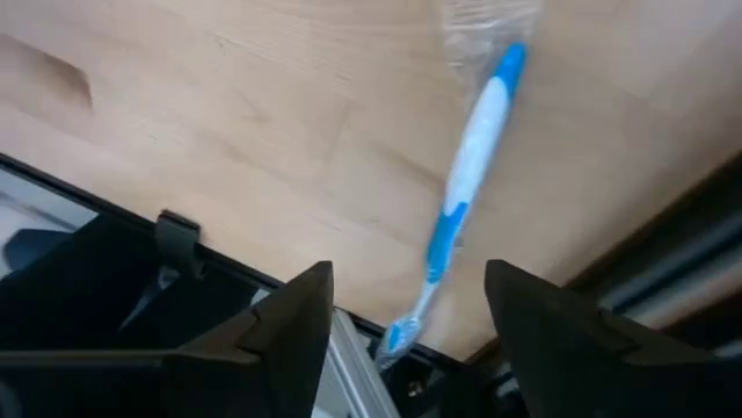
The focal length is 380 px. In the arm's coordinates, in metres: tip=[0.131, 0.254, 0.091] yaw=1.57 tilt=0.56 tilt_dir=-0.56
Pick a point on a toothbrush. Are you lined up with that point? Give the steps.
Toothbrush: pixel (480, 138)
Where the gripper would land: (455, 131)
Error right in the image ≈ 0.010 m
Error up in the image ≈ 0.002 m
Image right, in the arm's axes = (cos(yaw), sin(yaw)) = (cos(1.57), sin(1.57)) = (0.001, 1.000)
Image up, in the arm's axes = (-sin(yaw), cos(yaw)) = (-1.000, 0.001)
Move = error right × image right + error up × image up = 0.010 × (0.001, 1.000) + 0.002 × (-1.000, 0.001) = (-0.002, 0.010) m
New position = tip + move = (0.131, 0.254) + (-0.002, 0.010) = (0.129, 0.264) m
Length of the move = √((-0.002)² + 0.010²) = 0.010 m
Lined up (within 0.02 m)? 0.010 < 0.02, so yes
